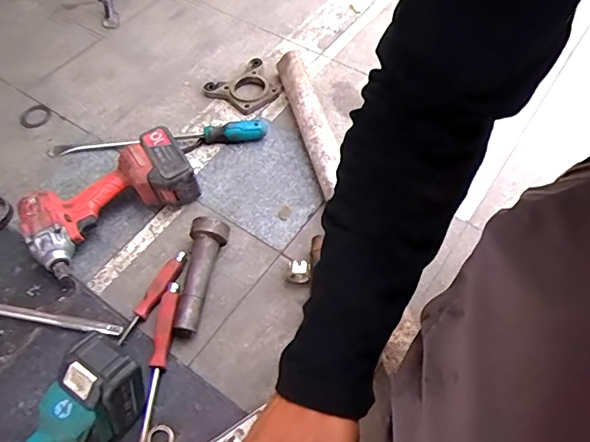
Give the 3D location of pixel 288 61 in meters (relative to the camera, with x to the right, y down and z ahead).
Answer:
(-0.011, -0.289, 0.865)

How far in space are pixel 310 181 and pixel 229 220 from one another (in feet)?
0.471

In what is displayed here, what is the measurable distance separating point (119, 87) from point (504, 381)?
33.63 inches

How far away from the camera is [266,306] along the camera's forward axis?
656 millimetres

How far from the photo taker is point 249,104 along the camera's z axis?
853mm

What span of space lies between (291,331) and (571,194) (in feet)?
1.354

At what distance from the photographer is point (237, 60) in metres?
0.948

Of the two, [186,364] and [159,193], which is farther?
[159,193]

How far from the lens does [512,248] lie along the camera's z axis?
29.3 cm

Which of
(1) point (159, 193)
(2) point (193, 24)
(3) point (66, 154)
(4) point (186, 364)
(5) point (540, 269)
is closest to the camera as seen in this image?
(5) point (540, 269)

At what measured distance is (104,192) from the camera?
27.86 inches

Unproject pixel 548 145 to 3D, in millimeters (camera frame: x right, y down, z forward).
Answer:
(404, -121, 762)

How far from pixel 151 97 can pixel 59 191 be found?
0.241 m

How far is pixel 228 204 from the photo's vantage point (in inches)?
29.61

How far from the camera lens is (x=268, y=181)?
2.528 ft

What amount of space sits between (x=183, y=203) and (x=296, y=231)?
0.179 m

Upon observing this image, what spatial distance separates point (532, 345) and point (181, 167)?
541 mm

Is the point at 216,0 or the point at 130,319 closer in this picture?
the point at 130,319

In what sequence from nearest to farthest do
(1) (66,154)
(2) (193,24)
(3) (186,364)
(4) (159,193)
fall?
(3) (186,364) → (4) (159,193) → (1) (66,154) → (2) (193,24)

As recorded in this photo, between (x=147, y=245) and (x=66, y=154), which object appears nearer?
(x=147, y=245)

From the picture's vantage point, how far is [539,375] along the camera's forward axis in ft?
0.829

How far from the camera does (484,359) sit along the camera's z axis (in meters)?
0.271

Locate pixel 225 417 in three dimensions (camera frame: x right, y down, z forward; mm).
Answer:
(-84, 240, 582)
